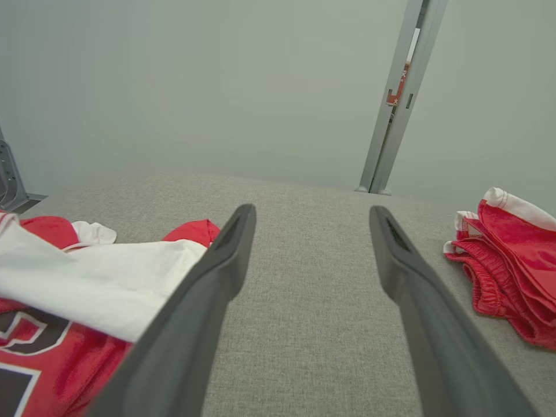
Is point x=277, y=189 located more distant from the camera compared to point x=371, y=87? No.
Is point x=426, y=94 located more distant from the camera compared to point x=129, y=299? Yes.
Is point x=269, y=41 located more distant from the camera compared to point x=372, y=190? No.
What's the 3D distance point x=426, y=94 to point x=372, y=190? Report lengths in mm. The distance is about 283 millimetres.
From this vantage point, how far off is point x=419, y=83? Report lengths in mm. Approximately 629 millimetres.
